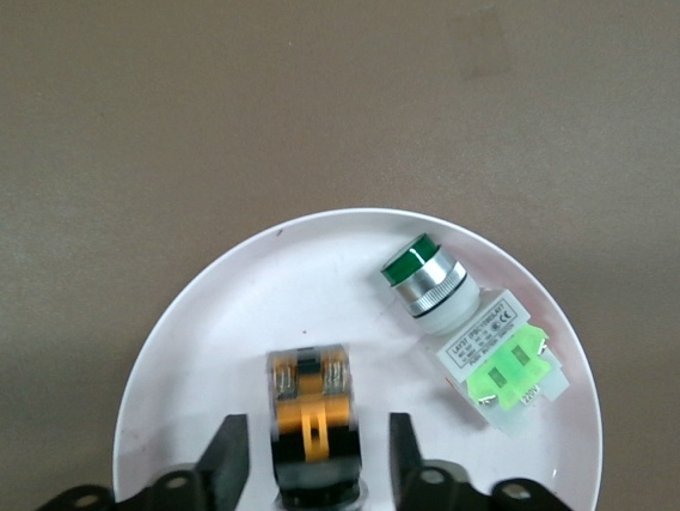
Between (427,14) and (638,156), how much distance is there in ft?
0.374

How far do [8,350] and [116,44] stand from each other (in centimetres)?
12.7

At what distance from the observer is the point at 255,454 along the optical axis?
181mm

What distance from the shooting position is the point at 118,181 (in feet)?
0.608

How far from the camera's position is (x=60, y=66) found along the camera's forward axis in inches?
7.31

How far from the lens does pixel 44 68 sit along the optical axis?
7.29 inches

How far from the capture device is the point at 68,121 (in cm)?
18.5

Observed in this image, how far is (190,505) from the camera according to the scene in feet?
0.341

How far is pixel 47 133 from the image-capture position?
18.4 cm

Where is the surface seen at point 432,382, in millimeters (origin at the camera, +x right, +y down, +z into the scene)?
(38, 52, 190)

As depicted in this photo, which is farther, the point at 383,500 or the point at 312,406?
the point at 383,500

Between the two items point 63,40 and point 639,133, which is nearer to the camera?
point 63,40

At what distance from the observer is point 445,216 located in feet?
0.646

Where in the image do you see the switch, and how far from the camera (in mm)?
(310, 412), 148 mm

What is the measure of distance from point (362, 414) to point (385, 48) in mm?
153

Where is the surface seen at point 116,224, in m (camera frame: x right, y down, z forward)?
(-0.088, -0.012, 0.184)

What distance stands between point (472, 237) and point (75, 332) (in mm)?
158

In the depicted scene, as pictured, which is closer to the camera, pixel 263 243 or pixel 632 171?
pixel 263 243
